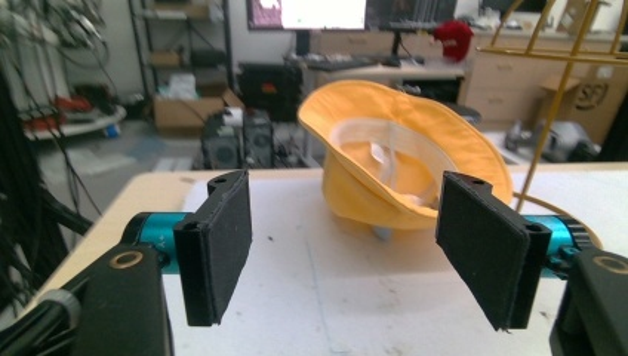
- I need to know which is nearer the camera, the spot at pixel x=191, y=30 or the spot at pixel x=54, y=63.
- the spot at pixel x=54, y=63
- Along the viewing direction, how far away is the spot at pixel x=224, y=111, in centimetres?
- about 166 cm
- Which is the closer of the two, the spot at pixel x=291, y=301 or the spot at pixel x=430, y=141?
- the spot at pixel x=291, y=301
- In terms of depth, which comes first from the camera: the spot at pixel x=608, y=107 or the spot at pixel x=219, y=239?
- the spot at pixel x=219, y=239
- How much distance lies between the spot at pixel x=219, y=239 and the spot at pixel x=608, y=107, point to point, in centimetres?
- about 343 cm
